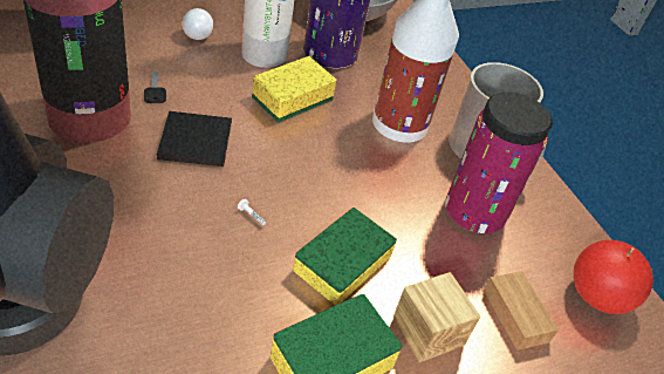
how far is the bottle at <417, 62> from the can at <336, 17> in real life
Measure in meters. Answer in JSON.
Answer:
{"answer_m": 0.150}
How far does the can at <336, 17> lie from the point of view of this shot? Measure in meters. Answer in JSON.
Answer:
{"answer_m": 0.786}
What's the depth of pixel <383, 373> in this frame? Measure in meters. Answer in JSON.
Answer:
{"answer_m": 0.556}
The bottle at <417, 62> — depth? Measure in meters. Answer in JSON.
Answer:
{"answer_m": 0.687}
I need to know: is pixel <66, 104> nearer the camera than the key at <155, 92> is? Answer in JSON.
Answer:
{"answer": true}
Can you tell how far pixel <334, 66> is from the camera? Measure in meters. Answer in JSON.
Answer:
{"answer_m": 0.839}
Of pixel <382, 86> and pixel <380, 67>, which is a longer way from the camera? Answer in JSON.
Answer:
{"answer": "pixel <380, 67>"}
